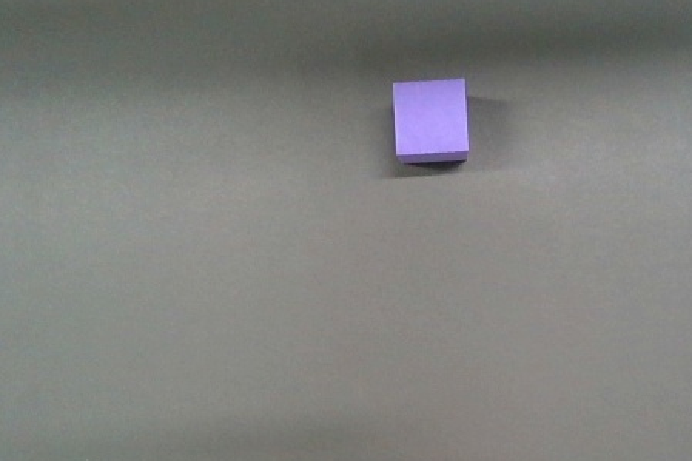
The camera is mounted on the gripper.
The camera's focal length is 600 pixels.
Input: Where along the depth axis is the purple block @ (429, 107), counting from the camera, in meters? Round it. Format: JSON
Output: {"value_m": 0.50}
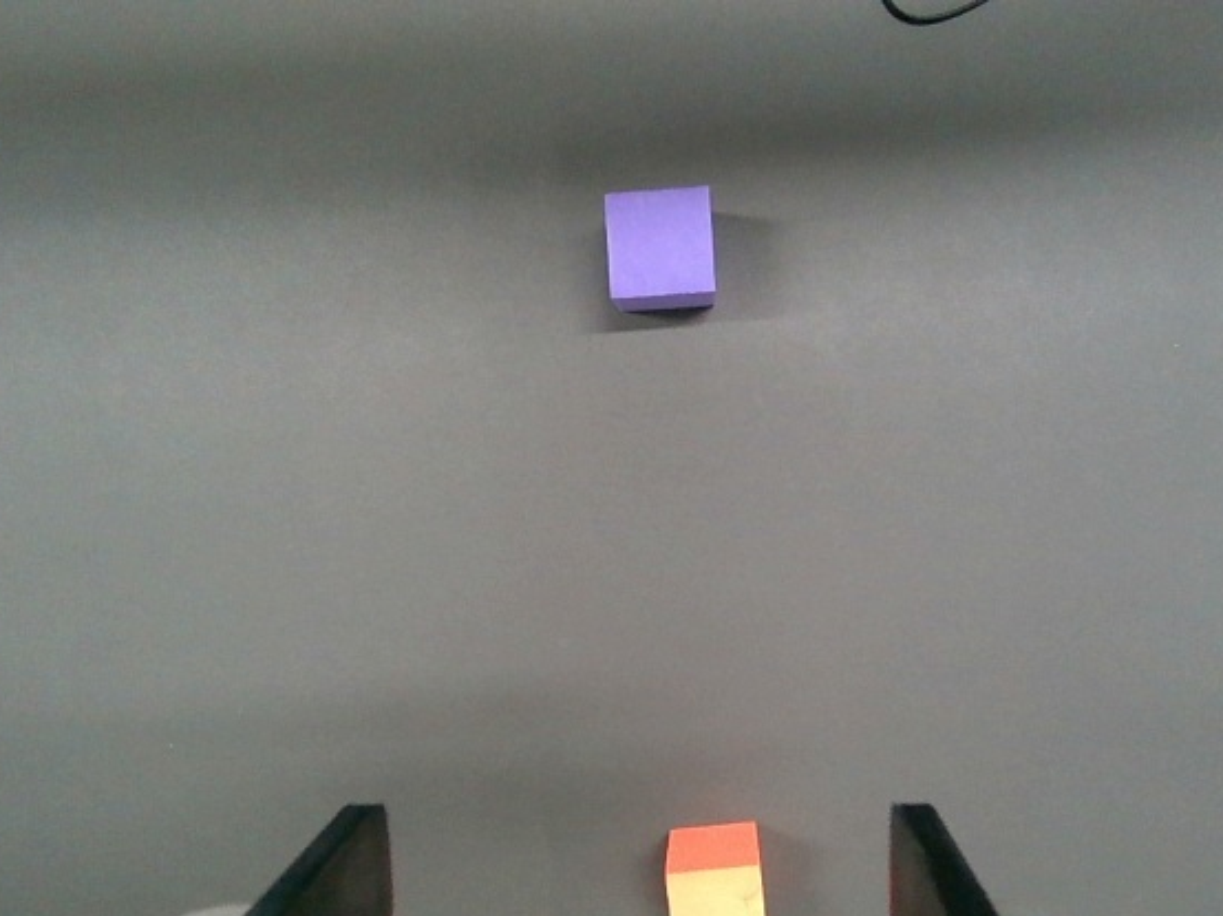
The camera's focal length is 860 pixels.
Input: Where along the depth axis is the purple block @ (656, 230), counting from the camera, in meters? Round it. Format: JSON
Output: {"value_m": 0.49}
